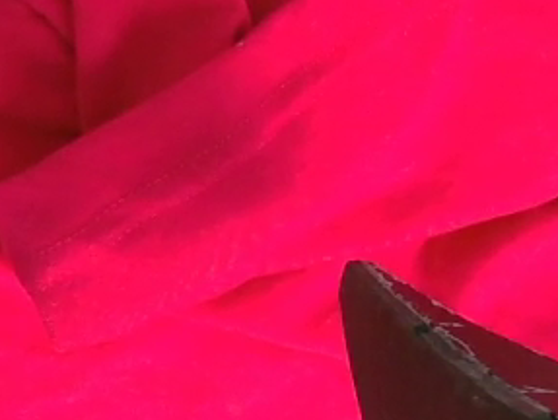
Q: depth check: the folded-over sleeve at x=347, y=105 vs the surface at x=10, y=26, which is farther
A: Comparing how far the folded-over sleeve at x=347, y=105 and the surface at x=10, y=26 are from the camera, the farther is the folded-over sleeve at x=347, y=105.
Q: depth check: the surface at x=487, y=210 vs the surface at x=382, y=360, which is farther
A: Comparing how far the surface at x=487, y=210 and the surface at x=382, y=360 are from the camera, the farther is the surface at x=487, y=210.
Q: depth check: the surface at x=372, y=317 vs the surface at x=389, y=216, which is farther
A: Comparing how far the surface at x=372, y=317 and the surface at x=389, y=216 are from the camera, the farther is the surface at x=389, y=216.
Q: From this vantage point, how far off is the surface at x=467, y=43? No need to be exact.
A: The camera is separated from the surface at x=467, y=43 by 19 cm.
